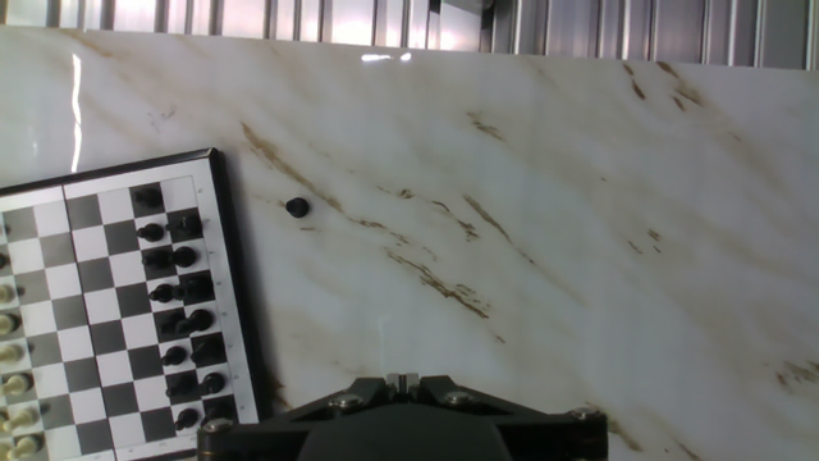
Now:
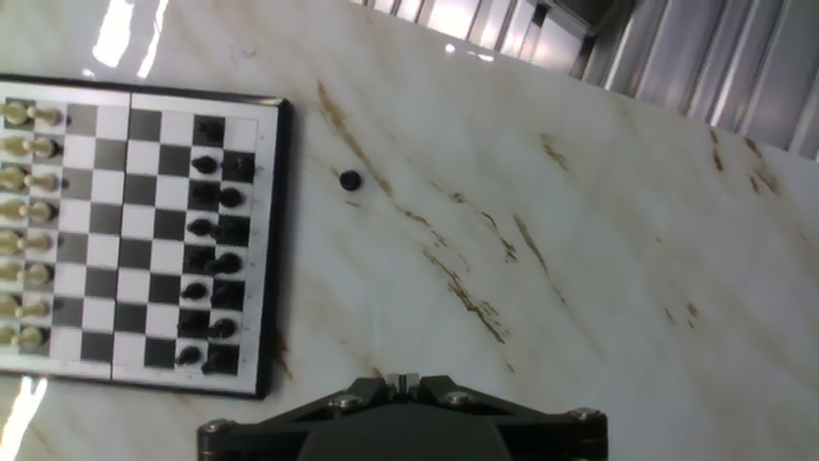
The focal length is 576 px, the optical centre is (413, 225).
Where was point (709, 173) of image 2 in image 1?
[633, 104]
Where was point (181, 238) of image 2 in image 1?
[148, 310]
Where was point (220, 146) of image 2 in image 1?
[162, 211]
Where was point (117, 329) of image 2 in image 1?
[110, 415]
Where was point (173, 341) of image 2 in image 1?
[167, 409]
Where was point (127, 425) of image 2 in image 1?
out of view
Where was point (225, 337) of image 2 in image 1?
[217, 391]
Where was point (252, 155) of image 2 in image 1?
[195, 210]
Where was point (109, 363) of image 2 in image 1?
[111, 448]
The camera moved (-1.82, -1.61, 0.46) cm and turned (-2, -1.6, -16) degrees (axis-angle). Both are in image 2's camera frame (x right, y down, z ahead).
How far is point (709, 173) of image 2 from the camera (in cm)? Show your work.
Same point in image 1: (633, 104)
Lens distortion: small
Corrected for the turn = (633, 104) rotated by (2, 1.6, 16) degrees = (681, 151)
Shift in x = 681 − 709 = -28 px
Pixels from centre = 681 − 413 = 268 px
Depth = (focal length × move right − pixels from centre × move ahead) / shift = (576 × (-1.82) − 268 × 0.46) / (-28) = (-1048.32 − 123.28) / (-28) = -1171.6 / (-28) = 41.8 cm
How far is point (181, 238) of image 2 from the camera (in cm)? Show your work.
Same point in image 1: (148, 310)
Lens distortion: small
Corrected for the turn = (148, 310) rotated by (2, 1.6, 16) degrees = (158, 216)
Shift in x = 158 − 181 = -23 px
Pixels from centre = 158 − 413 = -255 px
Depth = (focal length × move right − pixels from centre × move ahead) / shift = (576 × (-1.82) − (-255) × 0.46) / (-23) = (-1048.32 − (-117.3)) / (-23) = -931.02 / (-23) = 40.5 cm
